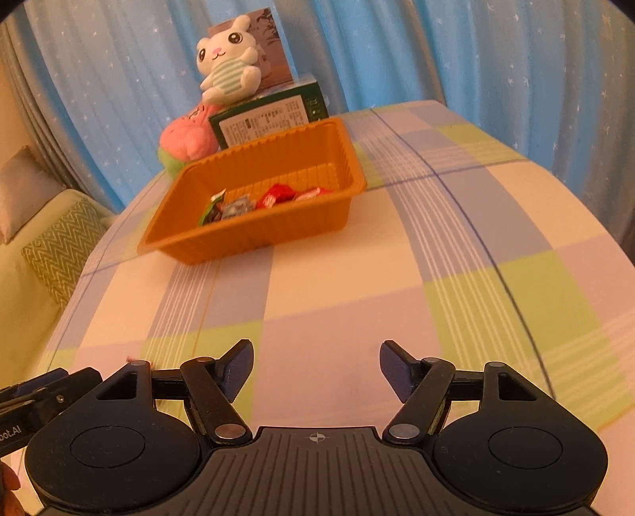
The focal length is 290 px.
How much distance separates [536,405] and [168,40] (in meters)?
1.064

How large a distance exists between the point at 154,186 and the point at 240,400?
661 mm

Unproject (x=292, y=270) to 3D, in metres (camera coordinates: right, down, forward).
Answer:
(-0.025, -0.004, 0.306)

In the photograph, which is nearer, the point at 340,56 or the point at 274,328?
the point at 274,328

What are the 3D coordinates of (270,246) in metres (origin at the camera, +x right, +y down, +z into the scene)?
(-0.053, -0.033, 0.345)

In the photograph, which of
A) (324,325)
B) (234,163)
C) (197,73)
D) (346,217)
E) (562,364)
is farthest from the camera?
(197,73)

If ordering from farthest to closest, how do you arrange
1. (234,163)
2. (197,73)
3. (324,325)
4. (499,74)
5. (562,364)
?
(197,73) → (499,74) → (234,163) → (324,325) → (562,364)

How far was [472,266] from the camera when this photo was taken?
0.806 ft

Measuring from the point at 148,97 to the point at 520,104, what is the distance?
1.169m

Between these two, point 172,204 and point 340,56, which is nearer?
point 172,204

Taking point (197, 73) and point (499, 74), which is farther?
point (197, 73)

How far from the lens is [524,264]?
0.228 meters

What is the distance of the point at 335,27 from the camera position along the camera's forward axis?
564mm

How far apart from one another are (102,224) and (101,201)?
186 millimetres

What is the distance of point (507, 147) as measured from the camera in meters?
0.373

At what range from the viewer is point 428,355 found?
7.99 inches

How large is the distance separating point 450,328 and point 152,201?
635mm

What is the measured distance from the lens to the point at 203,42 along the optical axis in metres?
0.432

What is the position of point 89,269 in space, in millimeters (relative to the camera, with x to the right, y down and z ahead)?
(-445, -10, 461)

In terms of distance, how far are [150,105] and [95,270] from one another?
0.727 metres

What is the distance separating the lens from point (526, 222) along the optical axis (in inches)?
10.27

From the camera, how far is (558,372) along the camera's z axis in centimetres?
15.4

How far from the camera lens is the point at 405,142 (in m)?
0.454
